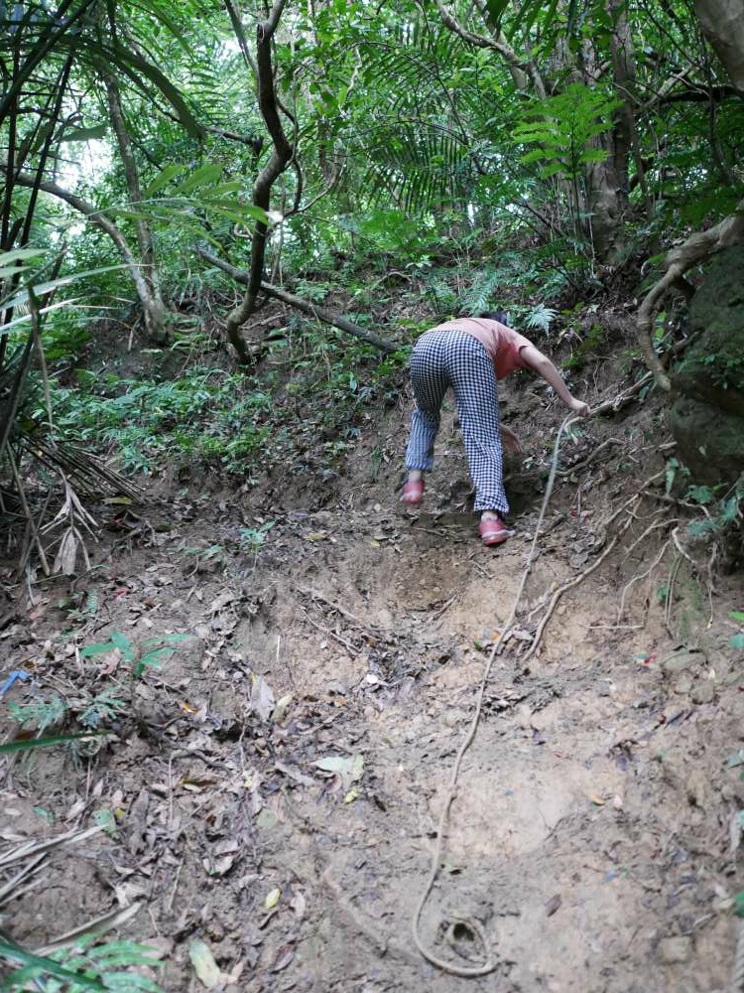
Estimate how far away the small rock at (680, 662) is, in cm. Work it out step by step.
Endpoints: (660, 668), (704, 653)
Actual size ~ 18.1 cm
Size in pixels = sqrt((704 - 660)**2 + (668 - 653)**2) = 46 px
Focal length ~ 700 px
Distance from the camera = focal length * actual size / size in pixels = 700 * 18.1 / 46 = 275.4 cm
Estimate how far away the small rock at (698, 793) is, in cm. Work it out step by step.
Endpoints: (696, 771), (696, 808)
Actual size ~ 11.5 cm
Size in pixels = 808 - 771 = 37 px
Distance from the camera = focal length * actual size / size in pixels = 700 * 11.5 / 37 = 217.6 cm
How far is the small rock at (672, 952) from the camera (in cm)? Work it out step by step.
Endpoints: (657, 950), (691, 950)
Actual size ~ 8.9 cm
Size in pixels = 691 - 657 = 34 px
Distance from the camera = focal length * actual size / size in pixels = 700 * 8.9 / 34 = 183.2 cm
